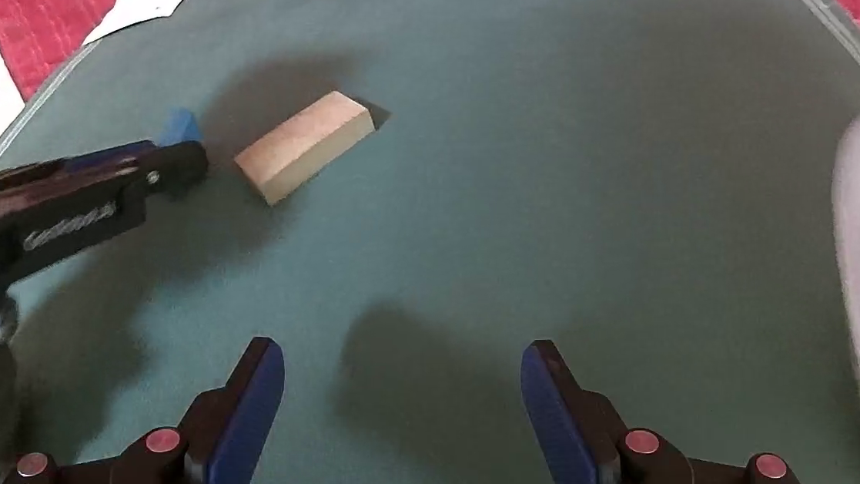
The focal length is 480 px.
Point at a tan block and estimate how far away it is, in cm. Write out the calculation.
Pixel: (306, 147)
Edge pixels: (250, 183), (362, 104)
Span in the image = √((362 - 250)² + (183 - 104)²) = 137 px
Actual span ≈ 6.0 cm
Depth = focal length · actual span / span in the image = 480 · 6.0 / 137 = 21.0 cm
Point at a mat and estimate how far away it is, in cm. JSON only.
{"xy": [552, 163], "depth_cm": 18.4}
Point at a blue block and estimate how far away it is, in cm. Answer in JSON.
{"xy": [179, 124], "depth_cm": 20.6}
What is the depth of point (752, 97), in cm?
18.7
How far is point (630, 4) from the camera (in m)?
0.258
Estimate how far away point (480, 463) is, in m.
0.119
